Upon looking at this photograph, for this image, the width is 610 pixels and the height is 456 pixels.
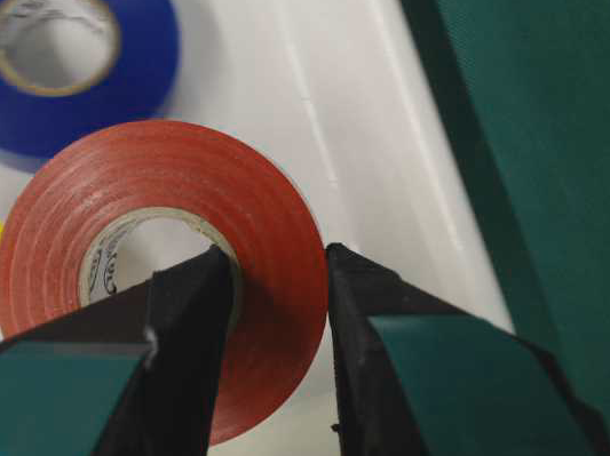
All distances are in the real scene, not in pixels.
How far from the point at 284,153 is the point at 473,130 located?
2.79 inches

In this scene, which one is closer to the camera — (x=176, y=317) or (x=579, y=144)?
(x=176, y=317)

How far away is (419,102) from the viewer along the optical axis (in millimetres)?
222

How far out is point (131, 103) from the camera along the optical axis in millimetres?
225

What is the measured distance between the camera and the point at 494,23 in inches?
11.05

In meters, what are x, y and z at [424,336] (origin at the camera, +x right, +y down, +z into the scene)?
(0.015, 0.014, 0.096)

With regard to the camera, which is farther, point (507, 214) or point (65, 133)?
point (507, 214)

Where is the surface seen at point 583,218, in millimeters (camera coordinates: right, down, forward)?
(101, -3, 270)

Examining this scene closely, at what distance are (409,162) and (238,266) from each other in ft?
0.326

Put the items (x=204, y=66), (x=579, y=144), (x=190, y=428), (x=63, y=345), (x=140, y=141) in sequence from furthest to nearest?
1. (x=579, y=144)
2. (x=204, y=66)
3. (x=140, y=141)
4. (x=190, y=428)
5. (x=63, y=345)

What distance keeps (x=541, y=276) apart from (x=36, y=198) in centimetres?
18.5

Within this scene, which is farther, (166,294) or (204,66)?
(204,66)

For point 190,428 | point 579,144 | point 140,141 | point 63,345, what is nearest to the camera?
point 63,345

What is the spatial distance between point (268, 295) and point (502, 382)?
2.51 inches

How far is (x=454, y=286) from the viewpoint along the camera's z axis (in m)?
0.217

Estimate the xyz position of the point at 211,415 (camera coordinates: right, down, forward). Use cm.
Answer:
(-1.6, 3.2, 12.5)

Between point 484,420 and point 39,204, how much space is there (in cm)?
9.1

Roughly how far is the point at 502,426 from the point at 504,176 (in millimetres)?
200

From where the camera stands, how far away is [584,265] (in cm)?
26.6

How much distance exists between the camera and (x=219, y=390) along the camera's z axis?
0.139 m

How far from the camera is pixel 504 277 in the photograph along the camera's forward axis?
0.852ft

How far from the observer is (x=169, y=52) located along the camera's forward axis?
0.760ft

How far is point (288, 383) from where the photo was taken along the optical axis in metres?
0.141
